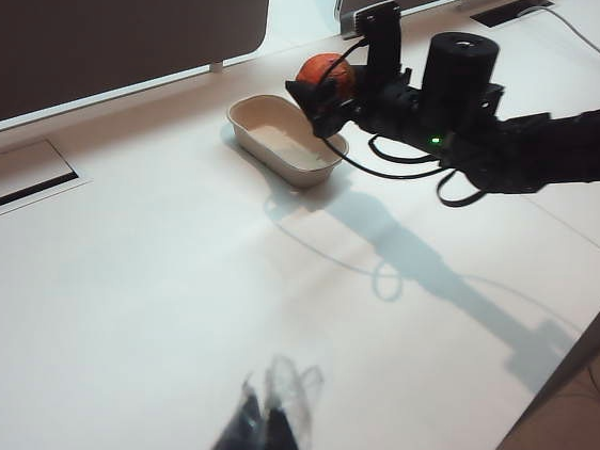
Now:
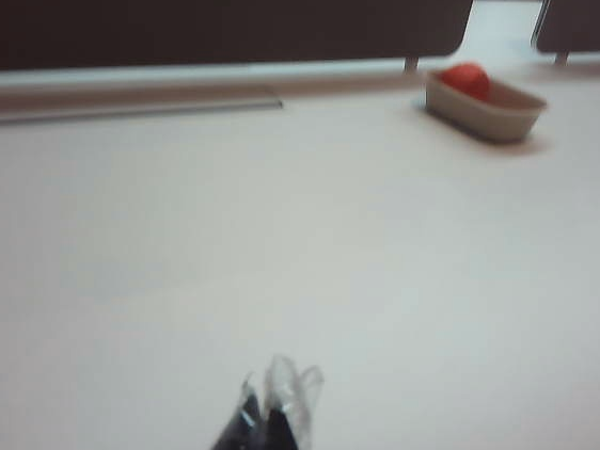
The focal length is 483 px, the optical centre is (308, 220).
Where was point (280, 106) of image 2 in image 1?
[72, 173]
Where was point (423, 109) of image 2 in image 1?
[232, 143]
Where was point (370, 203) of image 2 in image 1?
[188, 323]
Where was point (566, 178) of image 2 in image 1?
[364, 229]
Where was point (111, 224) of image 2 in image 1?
out of view
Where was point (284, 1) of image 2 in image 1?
[47, 42]
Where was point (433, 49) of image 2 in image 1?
[236, 51]
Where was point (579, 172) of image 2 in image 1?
[375, 216]
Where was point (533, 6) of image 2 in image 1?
out of view
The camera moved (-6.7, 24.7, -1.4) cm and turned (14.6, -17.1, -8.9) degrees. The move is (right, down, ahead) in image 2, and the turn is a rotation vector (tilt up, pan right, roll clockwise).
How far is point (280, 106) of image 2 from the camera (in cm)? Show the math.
Same point in image 1: (72, 173)
Lens distortion: small
Without the rotation = (72, 173) rotated by (-14.6, 17.1, 8.9) degrees = (232, 274)
Shift in y = 274 - 106 = 168 px
Pixels from centre = 274 - 220 = 54 px
Depth = (focal length * move down - pixels from centre * move ahead) / shift = (483 * 24.7 - 54 * (-1.4)) / 168 = (11930.1 - (-75.6)) / 168 = 12005.7 / 168 = 71.5 cm
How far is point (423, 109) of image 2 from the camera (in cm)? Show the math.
Same point in image 1: (232, 143)
Lens distortion: small
Without the rotation = (232, 143) rotated by (-14.6, 17.1, 8.9) degrees = (381, 268)
Shift in y = 268 - 109 = 159 px
Pixels from centre = 268 - 220 = 48 px
Depth = (focal length * move down - pixels from centre * move ahead) / shift = (483 * 24.7 - 48 * (-1.4)) / 159 = (11930.1 - (-67.2)) / 159 = 11997.3 / 159 = 75.5 cm
